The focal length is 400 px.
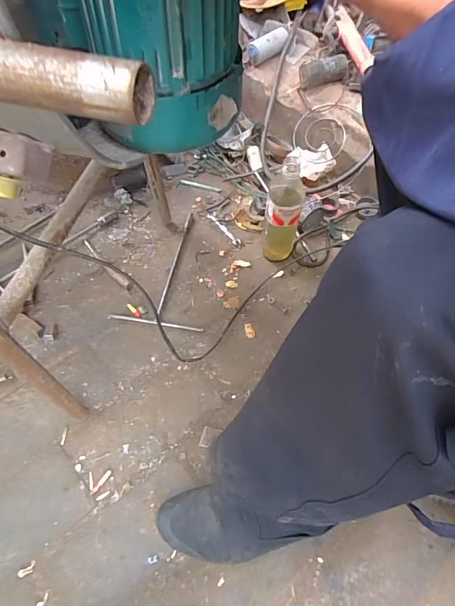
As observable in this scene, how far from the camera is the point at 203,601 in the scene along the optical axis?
0.523 m

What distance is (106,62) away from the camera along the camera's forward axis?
0.169 m

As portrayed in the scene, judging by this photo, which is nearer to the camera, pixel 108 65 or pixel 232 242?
pixel 108 65

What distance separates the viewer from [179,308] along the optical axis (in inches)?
30.85

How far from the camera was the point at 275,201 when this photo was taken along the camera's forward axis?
0.734 meters

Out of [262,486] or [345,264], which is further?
[262,486]

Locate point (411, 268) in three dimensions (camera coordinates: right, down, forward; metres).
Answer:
(0.080, -0.015, 0.174)

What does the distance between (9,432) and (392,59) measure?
0.696 metres

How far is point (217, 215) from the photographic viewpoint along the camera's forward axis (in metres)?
0.940

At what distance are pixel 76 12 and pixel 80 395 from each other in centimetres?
53.9

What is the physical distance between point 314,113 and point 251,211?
0.273 m

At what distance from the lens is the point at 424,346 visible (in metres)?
0.176

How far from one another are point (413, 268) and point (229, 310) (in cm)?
61.9

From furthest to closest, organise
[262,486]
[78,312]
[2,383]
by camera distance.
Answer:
[78,312] → [2,383] → [262,486]

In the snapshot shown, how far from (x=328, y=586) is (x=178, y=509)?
0.222 meters

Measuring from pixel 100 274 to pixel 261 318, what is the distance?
0.343 metres

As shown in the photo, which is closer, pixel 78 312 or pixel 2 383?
pixel 2 383

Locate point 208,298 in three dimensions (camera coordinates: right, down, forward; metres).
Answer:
(-0.037, -0.008, 0.802)

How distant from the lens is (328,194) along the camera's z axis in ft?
3.070

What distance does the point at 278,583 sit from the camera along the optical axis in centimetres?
53.4

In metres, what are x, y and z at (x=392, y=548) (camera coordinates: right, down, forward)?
(0.233, 0.346, 0.567)

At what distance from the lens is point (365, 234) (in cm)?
20.2

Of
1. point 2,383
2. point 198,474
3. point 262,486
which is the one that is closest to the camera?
point 262,486
